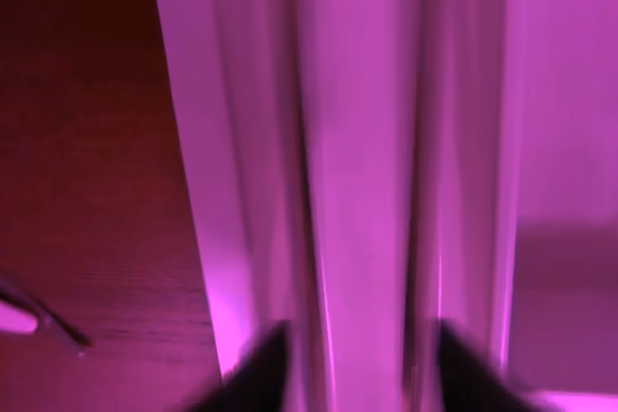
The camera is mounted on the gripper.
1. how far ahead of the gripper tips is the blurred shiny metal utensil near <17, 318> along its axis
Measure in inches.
3.2
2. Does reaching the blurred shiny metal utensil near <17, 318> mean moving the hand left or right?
left
